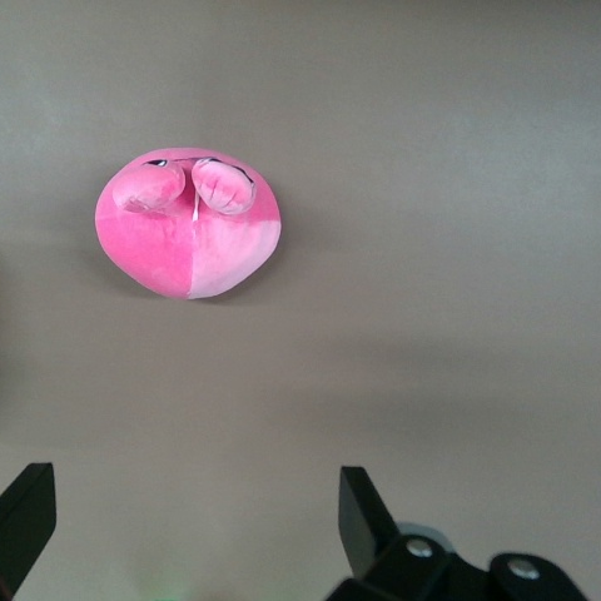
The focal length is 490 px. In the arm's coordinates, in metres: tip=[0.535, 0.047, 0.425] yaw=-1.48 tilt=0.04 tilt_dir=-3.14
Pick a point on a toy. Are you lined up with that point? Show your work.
Toy: at (187, 224)
Spot straight below the gripper: (223, 295)
Error right in the picture: about -0.028 m
Error up in the picture: about 0.085 m
Picture right, in the arm's axes = (cos(yaw), sin(yaw)) = (cos(-1.48), sin(-1.48)) = (0.091, -0.996)
Picture up, in the arm's axes = (-sin(yaw), cos(yaw)) = (0.996, 0.091)
Move = error right * picture right + error up * picture up = -0.028 * (0.091, -0.996) + 0.085 * (0.996, 0.091) = (0.082, 0.036) m
Target = tip + move = (0.535, 0.047) + (0.082, 0.036) = (0.617, 0.083) m
Length of the move = sqrt(0.082^2 + 0.036^2) = 0.090 m
Lined up (within 0.02 m)? 0.090 >= 0.02, so no
